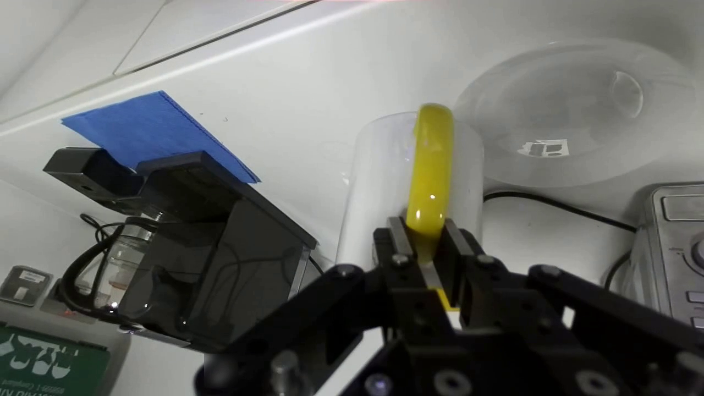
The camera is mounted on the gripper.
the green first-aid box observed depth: 887 millimetres
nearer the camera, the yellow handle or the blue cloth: the yellow handle
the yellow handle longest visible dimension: 60 millimetres
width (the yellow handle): 16 millimetres
